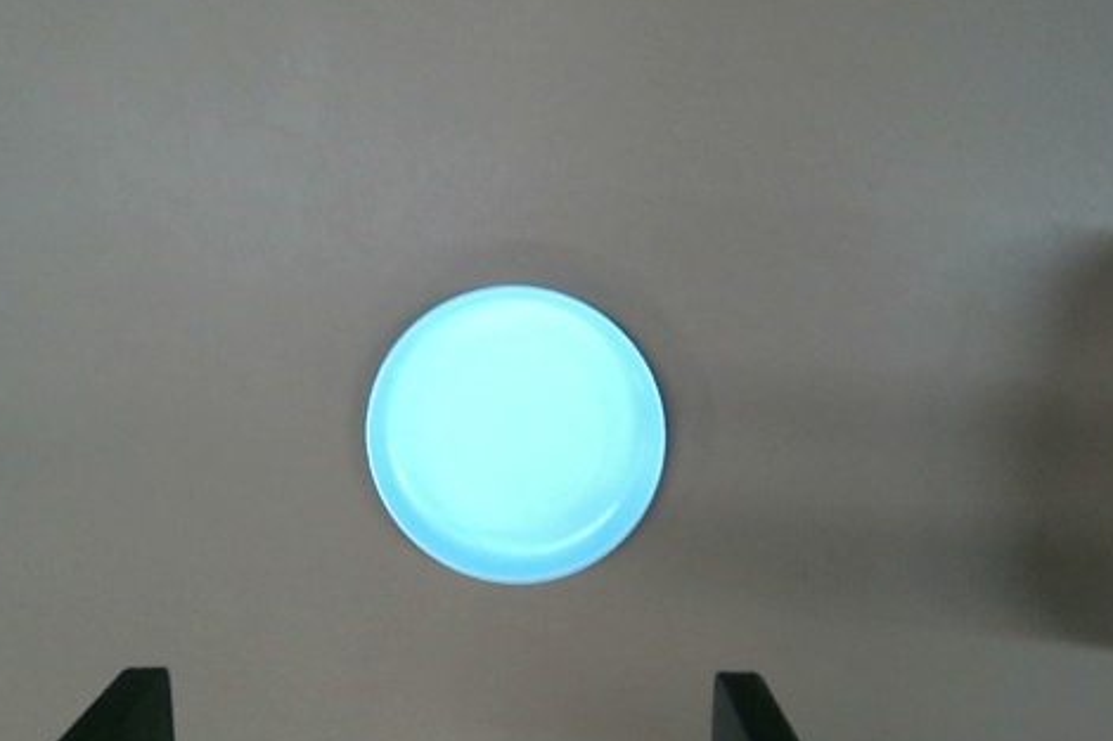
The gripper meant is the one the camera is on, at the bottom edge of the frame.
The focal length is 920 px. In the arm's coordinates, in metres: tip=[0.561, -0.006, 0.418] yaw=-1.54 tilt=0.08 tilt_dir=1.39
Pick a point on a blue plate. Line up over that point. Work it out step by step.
Blue plate: at (517, 420)
Going straight down, the gripper lands at: (536, 427)
Gap right in the image ≈ -0.012 m
Gap up in the image ≈ 0.004 m
Image right, in the arm's axes = (cos(yaw), sin(yaw)) = (cos(-1.54), sin(-1.54)) = (0.031, -1.000)
Image up, in the arm's axes = (-sin(yaw), cos(yaw)) = (1.000, 0.031)
Move = gap right × image right + gap up × image up = -0.012 × (0.031, -1.000) + 0.004 × (1.000, 0.031) = (0.004, 0.012) m
Target = tip + move = (0.561, -0.006) + (0.004, 0.012) = (0.565, 0.006) m
Length of the move = √(0.004² + 0.012²) = 0.013 m
Lined up before the move (within 0.02 m)? 0.013 < 0.02, so yes
